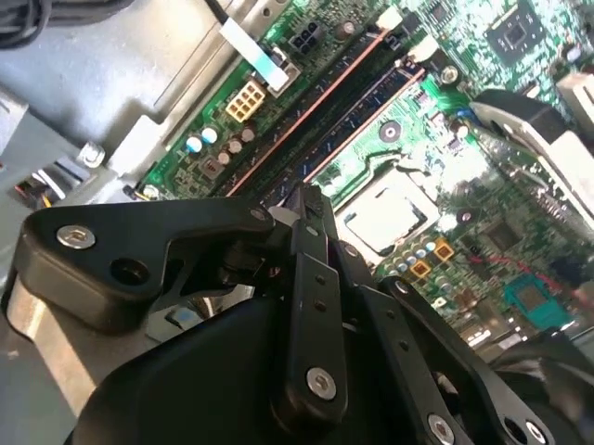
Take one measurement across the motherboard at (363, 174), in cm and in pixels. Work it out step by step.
Physical size ≈ 19.9 cm
Opposite edges: (146, 174), (561, 174)
Size in pixels = 561 - 146 = 415 px
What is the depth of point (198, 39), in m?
0.19
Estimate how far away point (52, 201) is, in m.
0.20
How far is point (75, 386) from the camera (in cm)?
6.1
